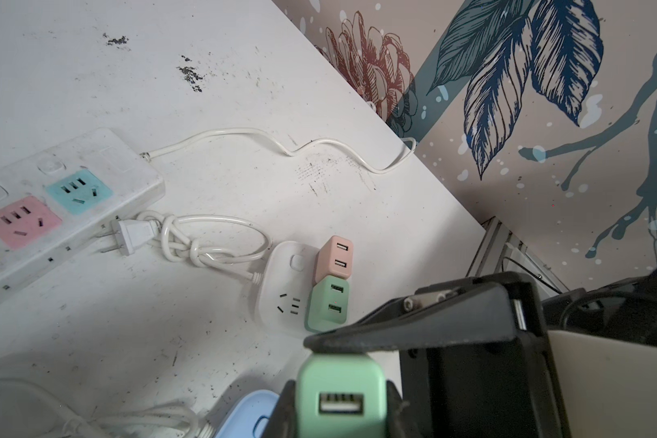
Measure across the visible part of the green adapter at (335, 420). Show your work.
Real span: about 2.4 cm
Edges: (296, 420), (385, 420)
Span in the image = 385 - 296 = 89 px
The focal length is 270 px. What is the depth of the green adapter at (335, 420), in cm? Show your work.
Depth = focal length * real span / span in the image = 270 * 2.4 / 89 = 7.3 cm
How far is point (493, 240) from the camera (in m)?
0.537
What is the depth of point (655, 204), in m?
0.414
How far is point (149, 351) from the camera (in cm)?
23.6
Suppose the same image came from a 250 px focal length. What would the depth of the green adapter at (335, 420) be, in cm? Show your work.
Depth = focal length * real span / span in the image = 250 * 2.4 / 89 = 6.7 cm
